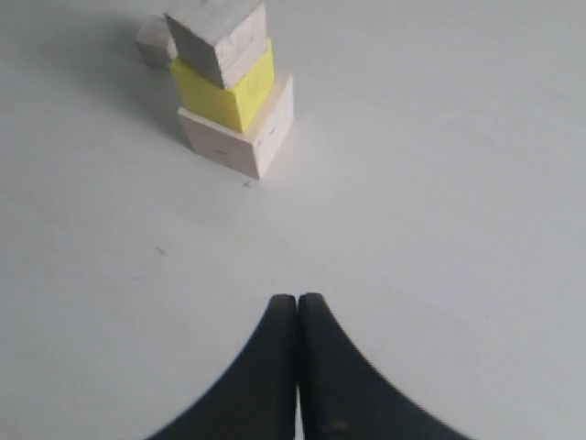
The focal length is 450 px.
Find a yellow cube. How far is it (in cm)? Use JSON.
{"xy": [233, 107], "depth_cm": 36.8}
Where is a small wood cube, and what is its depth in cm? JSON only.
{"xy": [247, 151], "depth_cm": 41.9}
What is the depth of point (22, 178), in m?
0.488
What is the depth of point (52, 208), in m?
0.473
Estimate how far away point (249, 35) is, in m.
0.331
